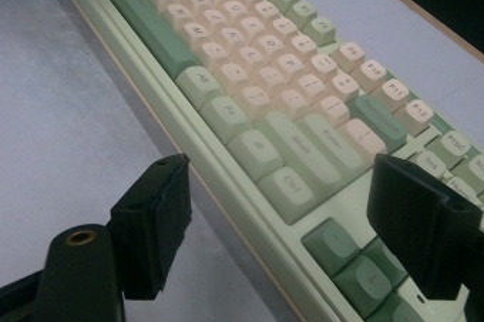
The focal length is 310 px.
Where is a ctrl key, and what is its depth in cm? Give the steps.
Position in the image: (283, 188)
Endpoints: (272, 173), (303, 213)
Size in pixels = sqrt((303 - 272)**2 + (213 - 173)**2) = 51 px
Physical size ~ 2.2 cm
Depth = focal length * physical size / size in pixels = 310 * 2.2 / 51 = 13.4 cm
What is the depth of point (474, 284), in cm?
6.5
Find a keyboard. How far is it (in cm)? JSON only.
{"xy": [282, 107], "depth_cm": 16.3}
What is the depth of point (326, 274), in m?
0.12
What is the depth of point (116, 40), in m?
0.17
